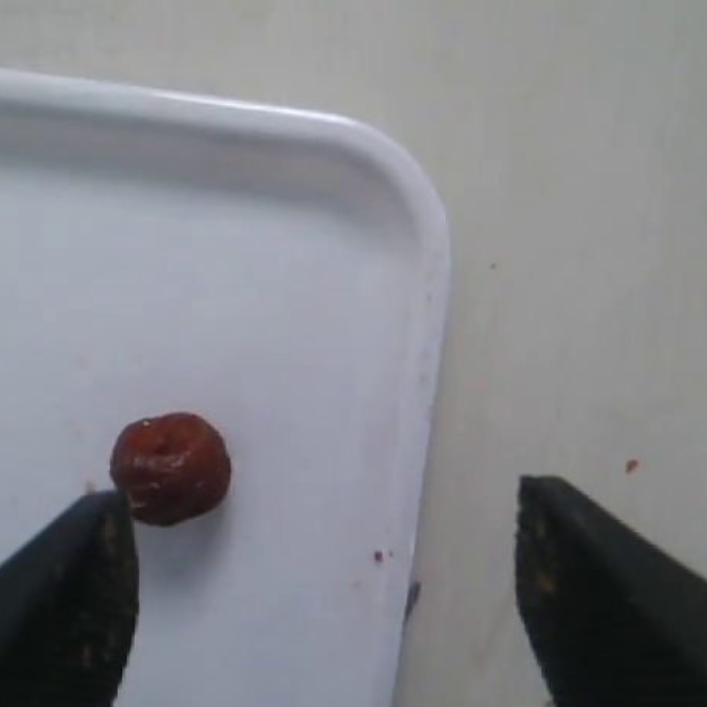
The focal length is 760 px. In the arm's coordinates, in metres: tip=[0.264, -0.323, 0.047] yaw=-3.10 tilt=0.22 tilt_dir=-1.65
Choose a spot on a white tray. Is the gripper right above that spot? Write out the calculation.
White tray: at (62, 259)
Going straight down, the gripper lands at: (312, 437)
Offset right in the picture ≈ -0.056 m
Offset up in the picture ≈ 0.041 m
Picture right, in the arm's axes = (cos(yaw), sin(yaw)) = (cos(-3.10), sin(-3.10)) = (-0.999, -0.042)
Picture up, in the arm's axes = (-sin(yaw), cos(yaw)) = (0.042, -0.999)
Move = offset right × picture right + offset up × picture up = -0.056 × (-0.999, -0.042) + 0.041 × (0.042, -0.999) = (0.058, -0.039) m
Goal = tip + move = (0.264, -0.323) + (0.058, -0.039) = (0.322, -0.362) m
Distance to move = √(0.058² + (-0.039)²) = 0.070 m
Lined up (within 0.02 m)? 0.070 ≥ 0.02, so no
